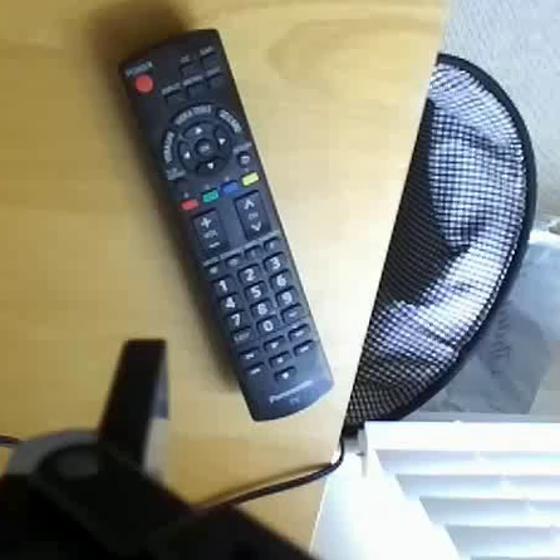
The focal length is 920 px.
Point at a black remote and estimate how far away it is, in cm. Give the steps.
Position in the image: (181, 89)
Endpoints: (187, 241), (275, 210)
Span in the image = √((275 - 187)² + (241 - 210)²) = 93 px
Real span ≈ 4.6 cm
Distance = focal length · real span / span in the image = 920 · 4.6 / 93 = 45.5 cm
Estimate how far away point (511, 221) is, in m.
0.95
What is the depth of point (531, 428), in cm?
100.0
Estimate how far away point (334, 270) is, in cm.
50.4
